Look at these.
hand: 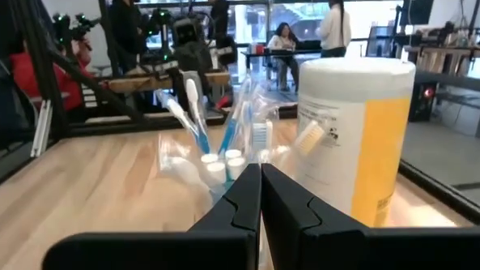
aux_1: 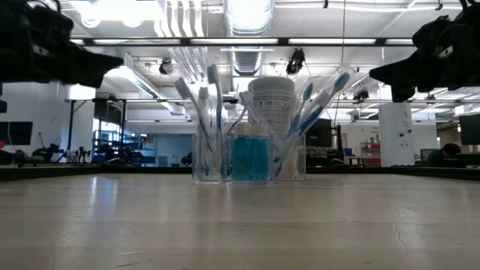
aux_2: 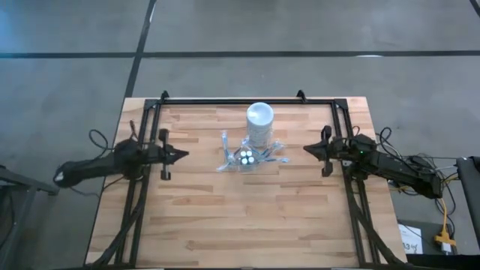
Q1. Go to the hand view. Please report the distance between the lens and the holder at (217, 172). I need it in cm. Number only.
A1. 33

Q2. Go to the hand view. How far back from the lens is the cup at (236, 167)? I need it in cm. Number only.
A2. 33

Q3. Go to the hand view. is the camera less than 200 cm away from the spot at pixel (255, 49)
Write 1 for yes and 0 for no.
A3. 0

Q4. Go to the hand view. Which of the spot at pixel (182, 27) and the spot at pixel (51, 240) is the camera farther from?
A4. spot at pixel (182, 27)

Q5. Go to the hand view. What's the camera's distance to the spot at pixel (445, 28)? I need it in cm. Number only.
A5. 315

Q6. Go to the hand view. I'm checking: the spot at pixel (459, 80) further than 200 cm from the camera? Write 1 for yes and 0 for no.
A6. 1

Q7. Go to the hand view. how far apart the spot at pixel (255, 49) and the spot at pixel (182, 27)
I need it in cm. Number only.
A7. 378

